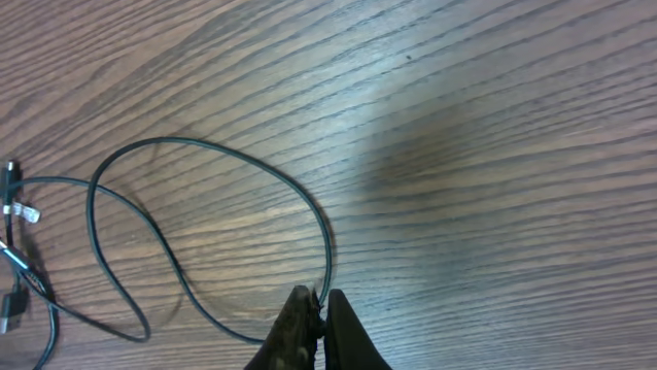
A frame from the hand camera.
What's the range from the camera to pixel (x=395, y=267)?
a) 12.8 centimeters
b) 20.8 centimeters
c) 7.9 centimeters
b

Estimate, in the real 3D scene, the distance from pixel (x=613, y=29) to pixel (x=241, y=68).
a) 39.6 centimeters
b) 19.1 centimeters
b

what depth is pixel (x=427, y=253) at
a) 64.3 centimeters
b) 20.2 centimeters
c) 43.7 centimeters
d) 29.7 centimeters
b

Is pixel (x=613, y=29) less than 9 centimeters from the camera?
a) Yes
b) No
b

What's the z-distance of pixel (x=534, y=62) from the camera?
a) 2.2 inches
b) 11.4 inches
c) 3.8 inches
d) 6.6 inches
d

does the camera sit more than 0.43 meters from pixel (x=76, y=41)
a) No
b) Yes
a

